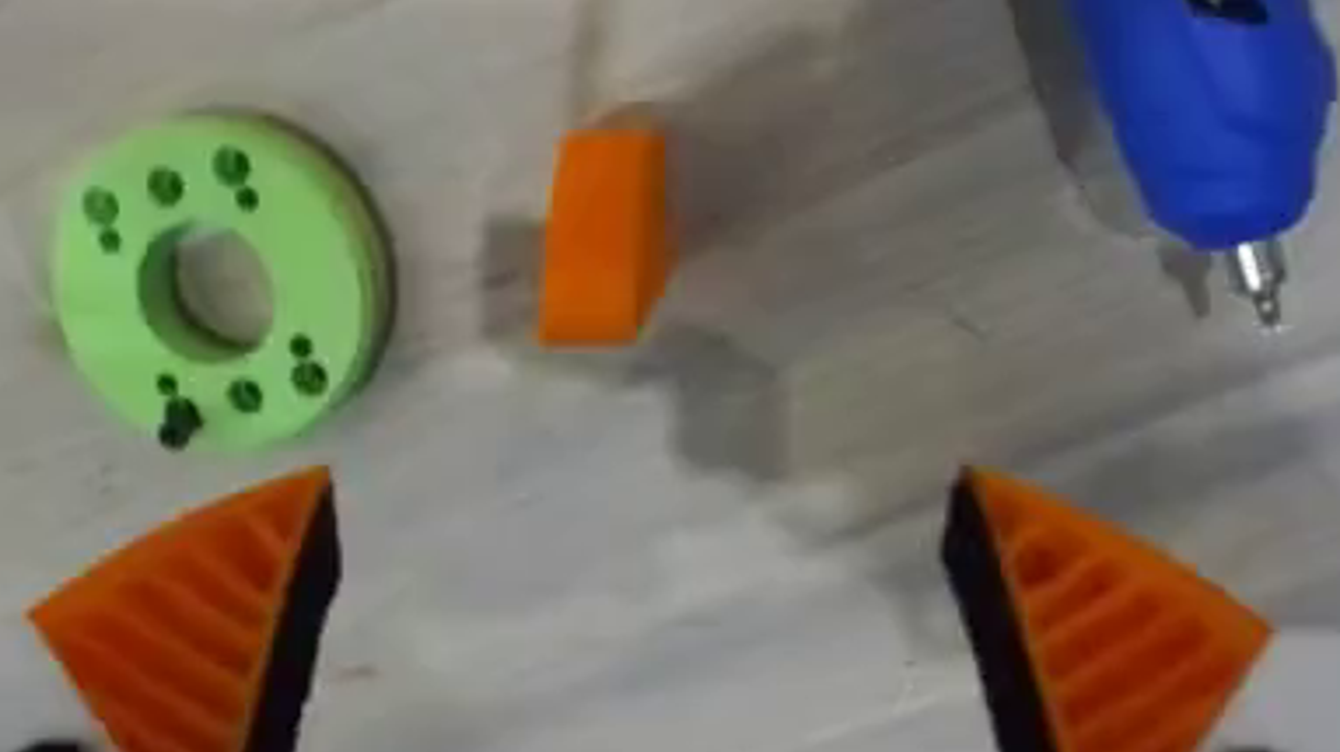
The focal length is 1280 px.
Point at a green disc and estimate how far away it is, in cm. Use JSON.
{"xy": [225, 176], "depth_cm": 33.0}
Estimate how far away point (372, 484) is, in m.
0.37
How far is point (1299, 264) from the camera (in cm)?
32.1
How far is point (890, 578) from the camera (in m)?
0.36
